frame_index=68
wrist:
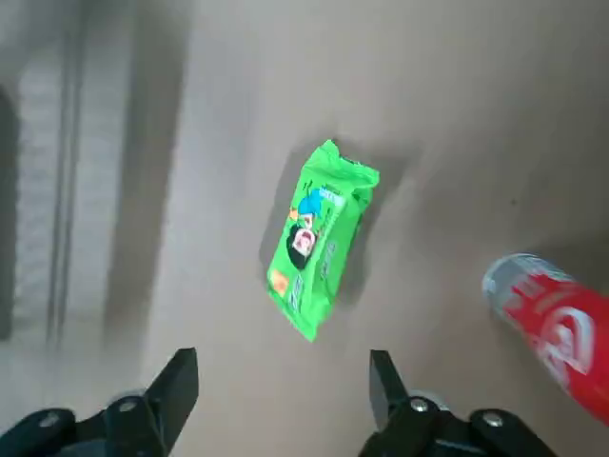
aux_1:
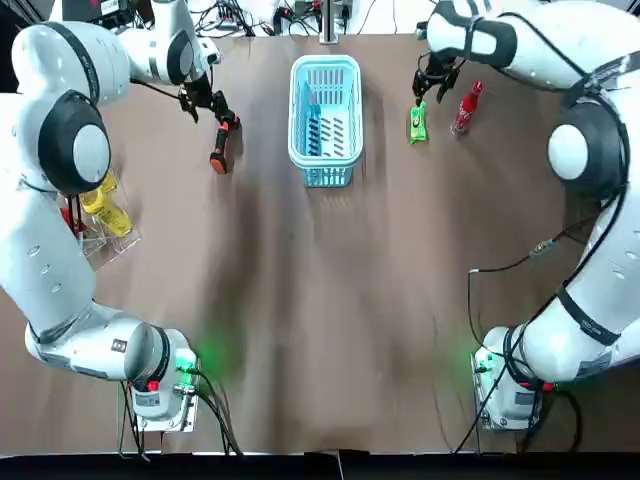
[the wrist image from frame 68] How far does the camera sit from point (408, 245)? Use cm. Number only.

27.6

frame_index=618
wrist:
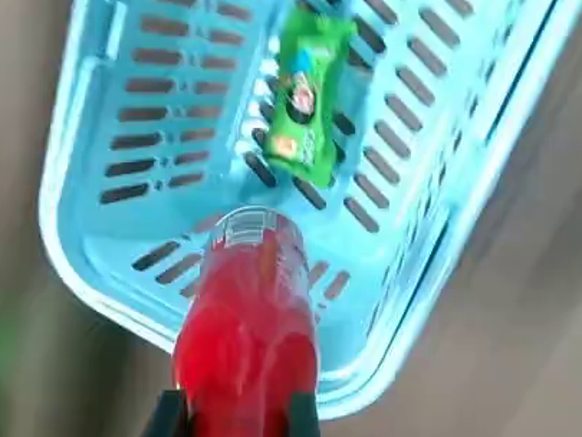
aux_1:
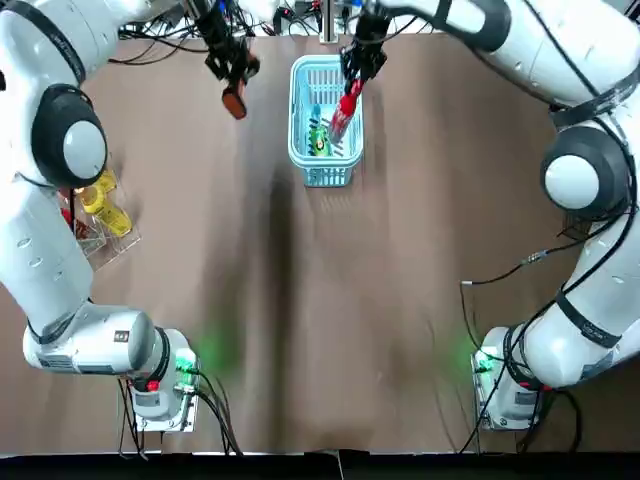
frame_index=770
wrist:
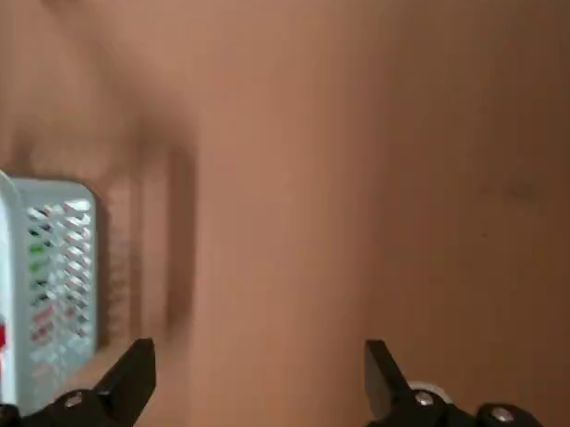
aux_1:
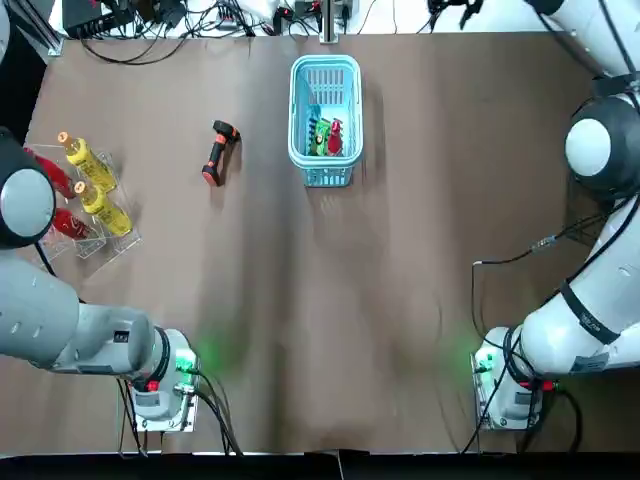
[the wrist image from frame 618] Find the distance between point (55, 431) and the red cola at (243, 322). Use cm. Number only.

58.9

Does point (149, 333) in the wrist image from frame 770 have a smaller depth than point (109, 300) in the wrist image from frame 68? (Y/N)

N

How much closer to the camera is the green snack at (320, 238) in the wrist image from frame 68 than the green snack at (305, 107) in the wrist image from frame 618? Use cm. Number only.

17.7

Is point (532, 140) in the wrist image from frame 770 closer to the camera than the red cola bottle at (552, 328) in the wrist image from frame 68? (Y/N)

N

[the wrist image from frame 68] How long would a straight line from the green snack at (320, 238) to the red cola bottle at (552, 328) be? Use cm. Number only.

14.0

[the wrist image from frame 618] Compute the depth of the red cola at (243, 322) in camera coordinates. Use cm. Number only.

17.0

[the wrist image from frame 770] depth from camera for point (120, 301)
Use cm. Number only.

50.1

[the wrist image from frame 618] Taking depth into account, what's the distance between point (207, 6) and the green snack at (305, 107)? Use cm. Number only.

9.8

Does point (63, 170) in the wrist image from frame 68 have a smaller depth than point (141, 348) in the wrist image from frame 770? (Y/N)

N

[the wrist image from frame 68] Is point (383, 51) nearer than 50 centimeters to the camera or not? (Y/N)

Y

